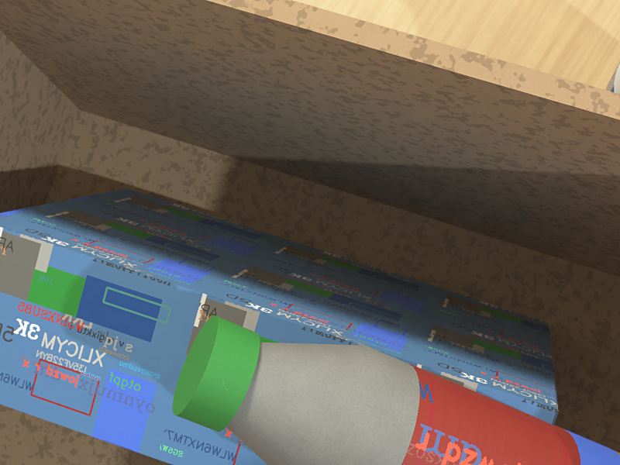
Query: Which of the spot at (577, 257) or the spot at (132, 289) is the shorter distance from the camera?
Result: The spot at (132, 289)
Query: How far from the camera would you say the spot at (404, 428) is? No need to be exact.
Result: 33 centimeters
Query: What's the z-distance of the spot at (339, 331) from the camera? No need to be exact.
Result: 38 centimeters
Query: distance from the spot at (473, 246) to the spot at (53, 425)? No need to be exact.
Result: 21 centimeters
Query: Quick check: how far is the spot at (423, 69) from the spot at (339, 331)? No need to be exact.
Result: 9 centimeters
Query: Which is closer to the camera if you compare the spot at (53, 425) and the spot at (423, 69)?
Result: The spot at (423, 69)
